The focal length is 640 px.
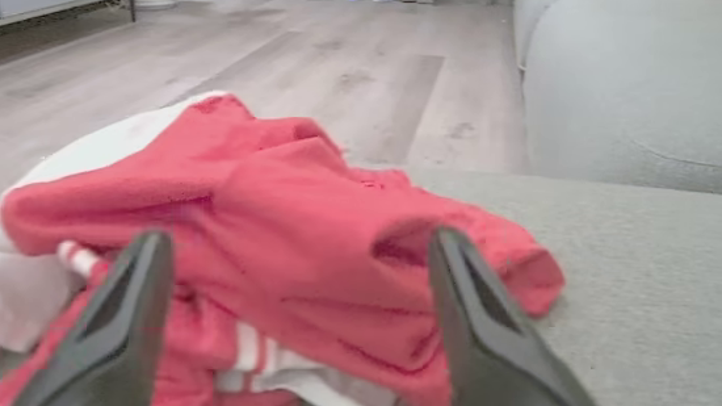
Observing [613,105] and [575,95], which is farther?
[575,95]

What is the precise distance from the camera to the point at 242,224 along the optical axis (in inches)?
8.56

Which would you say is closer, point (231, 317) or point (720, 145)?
point (231, 317)

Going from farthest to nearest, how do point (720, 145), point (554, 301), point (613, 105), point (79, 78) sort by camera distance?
point (79, 78) → point (613, 105) → point (720, 145) → point (554, 301)

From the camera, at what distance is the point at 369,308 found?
0.727ft

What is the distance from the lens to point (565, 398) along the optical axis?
2.92 inches

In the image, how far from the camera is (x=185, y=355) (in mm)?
205

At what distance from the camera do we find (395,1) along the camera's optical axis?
11.728 feet

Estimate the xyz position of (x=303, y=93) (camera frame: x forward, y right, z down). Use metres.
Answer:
(1.921, -0.173, -0.328)

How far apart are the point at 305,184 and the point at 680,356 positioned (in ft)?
0.592

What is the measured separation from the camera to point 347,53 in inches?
95.29

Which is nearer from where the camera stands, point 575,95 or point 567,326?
point 567,326

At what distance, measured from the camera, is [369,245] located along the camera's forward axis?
0.201 meters

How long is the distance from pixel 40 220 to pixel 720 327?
0.942 ft

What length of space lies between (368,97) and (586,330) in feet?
5.480

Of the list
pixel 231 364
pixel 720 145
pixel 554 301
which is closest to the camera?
pixel 231 364

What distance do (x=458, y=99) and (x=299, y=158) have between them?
1.763 metres

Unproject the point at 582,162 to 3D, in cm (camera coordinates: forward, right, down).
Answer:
(76.5, 25.2, -4.7)

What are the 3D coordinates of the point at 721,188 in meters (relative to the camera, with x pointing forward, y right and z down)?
(0.630, 0.335, -0.014)

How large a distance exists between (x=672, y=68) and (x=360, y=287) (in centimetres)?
77.6

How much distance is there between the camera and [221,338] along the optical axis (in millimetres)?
209

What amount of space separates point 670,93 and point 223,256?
0.690 m

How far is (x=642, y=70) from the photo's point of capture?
854mm
